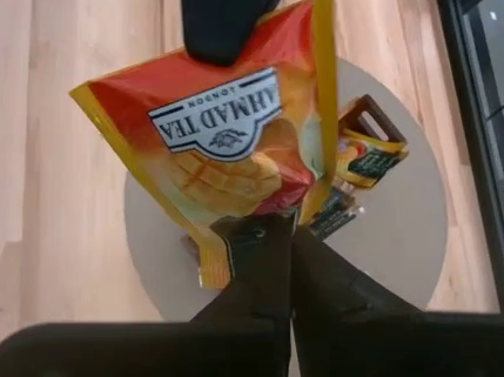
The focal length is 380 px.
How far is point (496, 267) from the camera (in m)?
0.468
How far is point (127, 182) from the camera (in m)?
0.385
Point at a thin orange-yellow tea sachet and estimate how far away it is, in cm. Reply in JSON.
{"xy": [221, 133], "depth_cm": 8.9}
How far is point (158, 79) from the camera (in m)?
0.085
